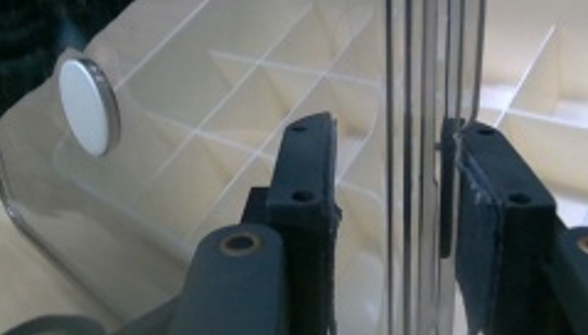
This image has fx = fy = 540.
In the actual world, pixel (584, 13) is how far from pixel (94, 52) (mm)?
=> I'd say 223 millimeters.
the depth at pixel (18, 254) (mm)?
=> Close to 416 millimeters.
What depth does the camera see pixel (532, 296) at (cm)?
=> 8 centimeters.
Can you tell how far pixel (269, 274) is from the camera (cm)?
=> I'd estimate 7 centimeters.
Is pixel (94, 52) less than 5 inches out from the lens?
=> No
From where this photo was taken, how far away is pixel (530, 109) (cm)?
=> Its depth is about 26 centimeters.
